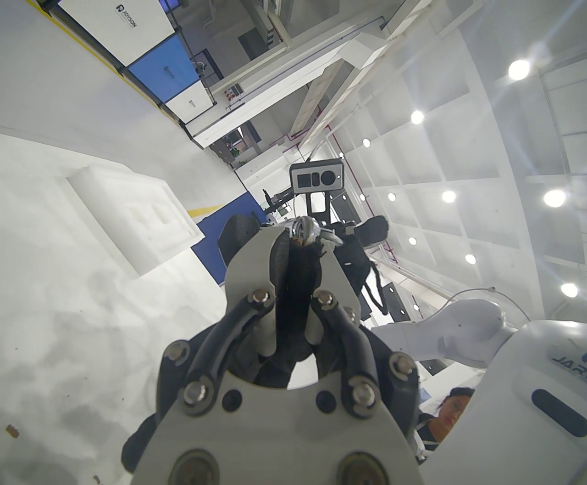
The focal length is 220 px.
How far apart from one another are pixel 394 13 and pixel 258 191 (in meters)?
5.003

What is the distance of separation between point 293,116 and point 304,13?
272.5 cm

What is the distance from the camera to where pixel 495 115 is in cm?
254.8

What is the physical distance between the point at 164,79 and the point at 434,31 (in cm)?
404.0

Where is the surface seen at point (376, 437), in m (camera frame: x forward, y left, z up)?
(0.052, -0.024, -0.047)

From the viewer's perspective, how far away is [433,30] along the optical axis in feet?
8.958

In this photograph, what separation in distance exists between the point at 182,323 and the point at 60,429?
0.812 feet

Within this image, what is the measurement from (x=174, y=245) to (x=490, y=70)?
154.10 inches

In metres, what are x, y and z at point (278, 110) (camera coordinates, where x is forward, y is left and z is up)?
(6.821, 0.062, 4.290)

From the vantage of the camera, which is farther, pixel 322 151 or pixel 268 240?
pixel 322 151

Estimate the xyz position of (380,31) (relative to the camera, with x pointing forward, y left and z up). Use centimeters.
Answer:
(324.8, -160.3, 342.7)

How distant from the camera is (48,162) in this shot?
0.318 meters

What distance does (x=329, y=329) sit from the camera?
0.085 metres

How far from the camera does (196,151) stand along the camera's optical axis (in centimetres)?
492.9

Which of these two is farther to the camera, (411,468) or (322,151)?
(322,151)

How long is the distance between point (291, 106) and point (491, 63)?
5.366 metres

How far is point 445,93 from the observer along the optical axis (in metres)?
3.097

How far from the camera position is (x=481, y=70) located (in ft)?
7.921

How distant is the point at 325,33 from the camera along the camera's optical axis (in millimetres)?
3479

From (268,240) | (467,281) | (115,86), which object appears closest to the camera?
(268,240)

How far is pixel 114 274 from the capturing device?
328mm

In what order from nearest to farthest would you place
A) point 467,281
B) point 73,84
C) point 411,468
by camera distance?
point 411,468
point 73,84
point 467,281
